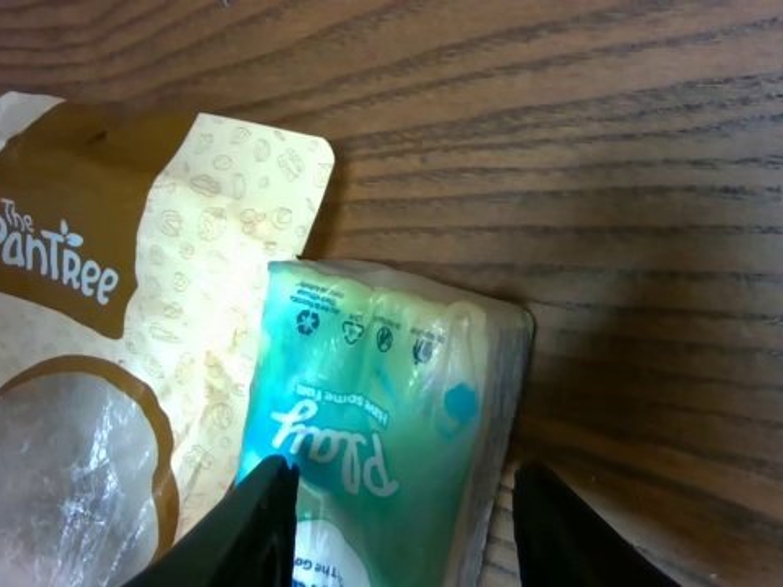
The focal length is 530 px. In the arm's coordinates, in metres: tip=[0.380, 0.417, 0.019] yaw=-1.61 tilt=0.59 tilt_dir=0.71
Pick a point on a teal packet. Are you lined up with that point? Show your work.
Teal packet: at (392, 364)
Going straight down, the gripper lands at: (416, 484)
Gap right in the image ≈ -0.004 m
Gap up in the image ≈ 0.022 m
Image right, in the arm's axes = (cos(yaw), sin(yaw)) = (cos(-1.61), sin(-1.61)) = (-0.039, -0.999)
Image up, in the arm's axes = (-sin(yaw), cos(yaw)) = (0.999, -0.039)
Move = gap right × image right + gap up × image up = -0.004 × (-0.039, -0.999) + 0.022 × (0.999, -0.039) = (0.022, 0.003) m
Target = tip + move = (0.380, 0.417) + (0.022, 0.003) = (0.402, 0.420) m
Distance to move = √(0.022² + 0.003²) = 0.022 m
Lined up (within 0.02 m)? 0.022 ≥ 0.02, so no
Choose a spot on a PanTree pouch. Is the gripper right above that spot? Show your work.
PanTree pouch: at (108, 225)
Going straight down, the gripper lands at: (416, 484)
Gap right in the image ≈ -0.091 m
Gap up in the image ≈ 0.051 m
Image right, in the arm's axes = (cos(yaw), sin(yaw)) = (cos(-1.61), sin(-1.61)) = (-0.039, -0.999)
Image up, in the arm's axes = (-sin(yaw), cos(yaw)) = (0.999, -0.039)
Move = gap right × image right + gap up × image up = -0.091 × (-0.039, -0.999) + 0.051 × (0.999, -0.039) = (0.054, 0.089) m
Target = tip + move = (0.380, 0.417) + (0.054, 0.089) = (0.434, 0.506) m
Distance to move = √(0.054² + 0.089²) = 0.104 m
Lined up (within 0.02 m)? 0.104 ≥ 0.02, so no
